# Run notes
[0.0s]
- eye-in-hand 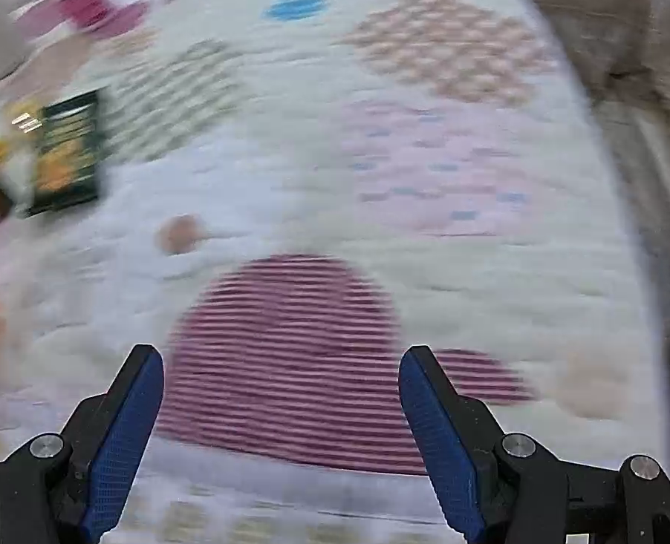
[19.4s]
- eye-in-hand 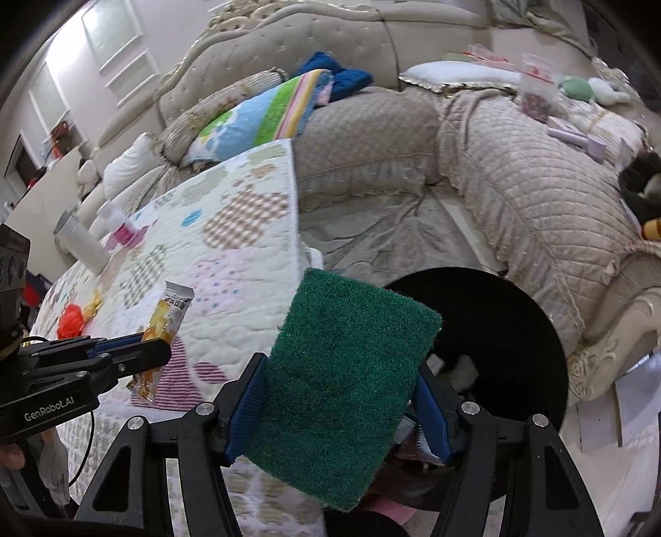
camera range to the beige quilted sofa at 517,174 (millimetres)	479
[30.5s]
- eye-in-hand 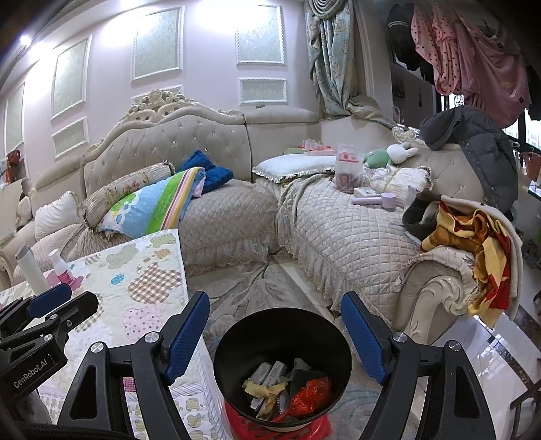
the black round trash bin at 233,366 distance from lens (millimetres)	329
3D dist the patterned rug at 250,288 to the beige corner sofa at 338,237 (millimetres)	550
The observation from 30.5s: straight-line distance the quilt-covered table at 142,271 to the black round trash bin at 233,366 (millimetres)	305
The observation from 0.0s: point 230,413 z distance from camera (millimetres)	162
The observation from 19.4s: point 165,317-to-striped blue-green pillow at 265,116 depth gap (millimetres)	638
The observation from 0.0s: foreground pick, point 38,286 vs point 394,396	point 394,396
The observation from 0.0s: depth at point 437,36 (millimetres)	260
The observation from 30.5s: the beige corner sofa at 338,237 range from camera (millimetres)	772
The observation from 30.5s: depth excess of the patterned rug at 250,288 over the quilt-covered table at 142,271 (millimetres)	654
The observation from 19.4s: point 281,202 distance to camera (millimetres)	312
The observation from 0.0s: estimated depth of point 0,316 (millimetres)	196
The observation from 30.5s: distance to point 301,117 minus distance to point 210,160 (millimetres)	259
